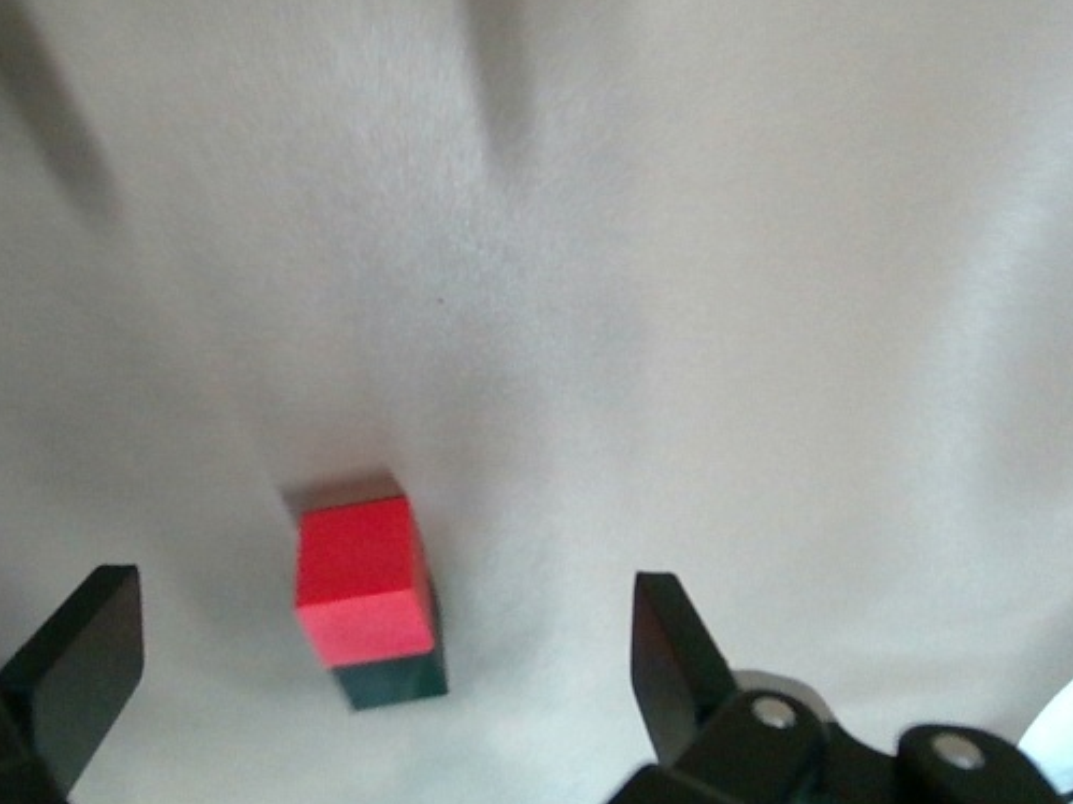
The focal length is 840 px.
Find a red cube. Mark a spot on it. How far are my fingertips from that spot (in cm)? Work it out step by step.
Where the fingertips would meet: pixel (388, 622), depth: about 16.4 cm
Red cube: pixel (364, 611), depth: about 23.9 cm
Ahead = object depth - fingertip depth = 23.9 - 16.4 = 7.5 cm
Right of the fingertips: about -1.2 cm
Down from the fingertips: about 2.5 cm
Total distance = sqrt(ahead^2 + right^2 + down^2) = sqrt(7.5^2 + (-1.2)^2 + 2.5^2) = 8.0 cm
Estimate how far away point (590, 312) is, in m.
0.222
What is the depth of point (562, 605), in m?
0.313
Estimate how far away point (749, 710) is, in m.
0.105
